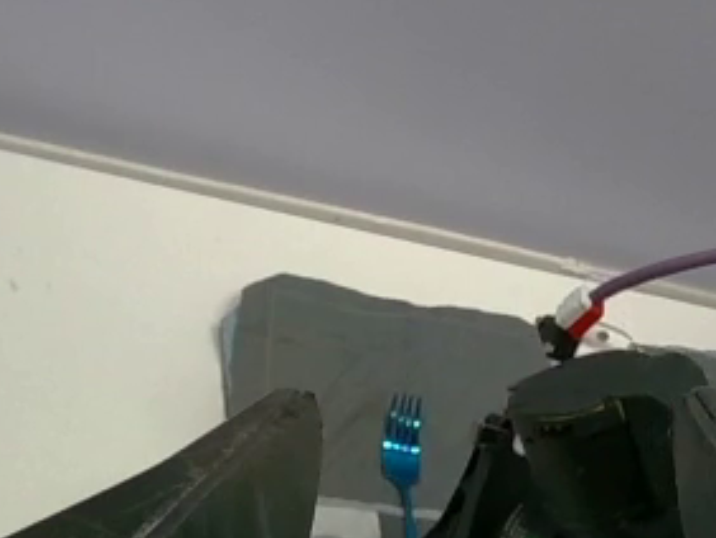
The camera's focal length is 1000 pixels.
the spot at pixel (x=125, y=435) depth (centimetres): 57.4
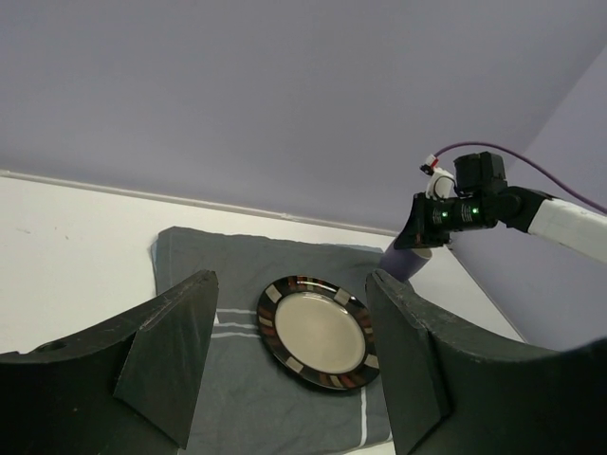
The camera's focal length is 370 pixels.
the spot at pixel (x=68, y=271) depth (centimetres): 52.6
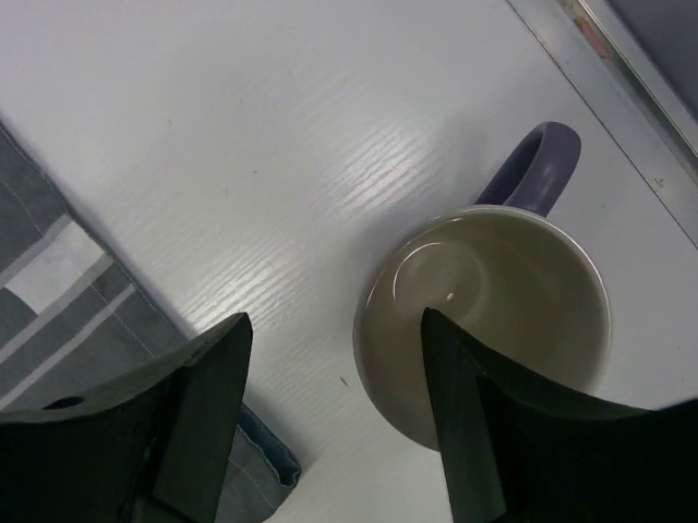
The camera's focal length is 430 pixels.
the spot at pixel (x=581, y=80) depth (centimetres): 24.0
